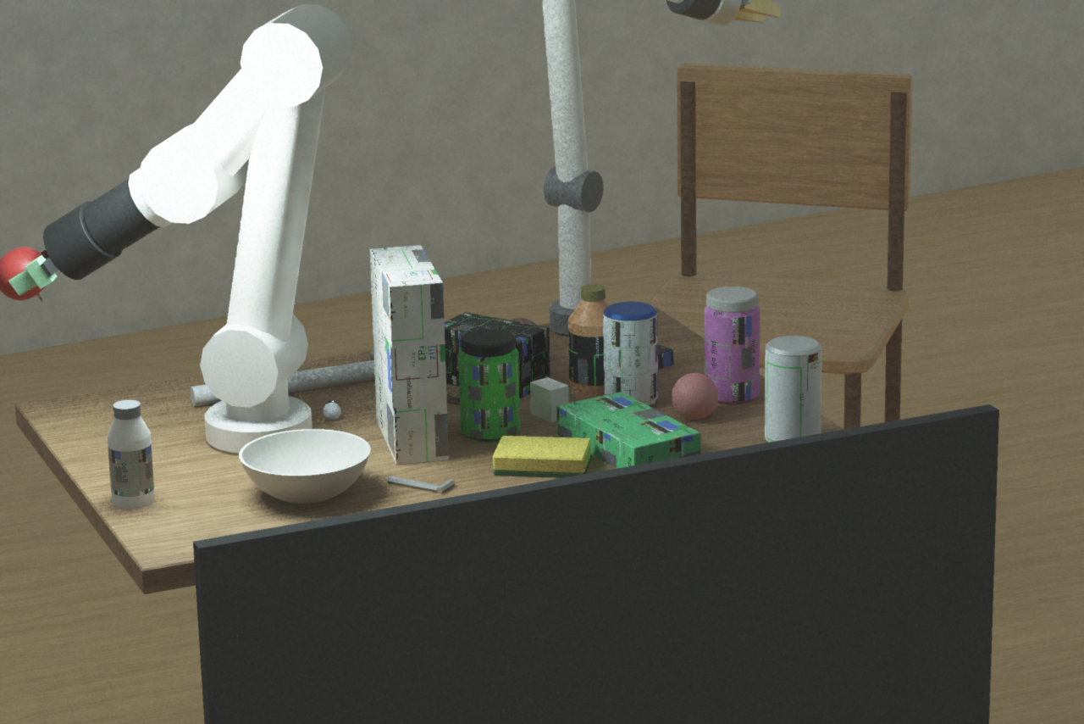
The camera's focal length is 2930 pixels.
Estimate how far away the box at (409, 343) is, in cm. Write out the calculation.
Physical span: about 26.0 cm
Opposite edges: (405, 246), (414, 463)
Apparent span = sqrt((414 - 405)^2 + (463 - 246)^2) = 217 px
Distance = focal length * physical span / apparent span = 2930 * 26.0 / 217 = 351.1 cm
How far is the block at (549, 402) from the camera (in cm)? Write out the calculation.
Physical span: about 5.2 cm
Opposite edges: (549, 378), (549, 420)
Apparent span = 420 - 378 = 42 px
Distance = focal length * physical span / apparent span = 2930 * 5.2 / 42 = 362.8 cm
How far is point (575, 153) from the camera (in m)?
3.784
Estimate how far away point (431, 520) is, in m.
2.948
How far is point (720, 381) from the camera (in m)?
3.584
